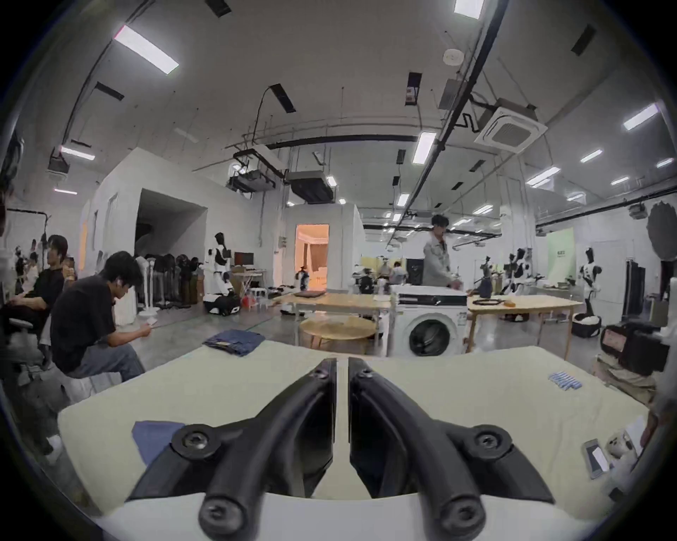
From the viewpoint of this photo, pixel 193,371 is 60.8cm away.
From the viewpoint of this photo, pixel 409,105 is 384.5cm away.
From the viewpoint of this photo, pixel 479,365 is 76.7cm away.
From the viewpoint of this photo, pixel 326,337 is 161.7cm away.
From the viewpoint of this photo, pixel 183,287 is 374.1cm away.
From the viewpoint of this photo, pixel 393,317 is 152.3cm away.
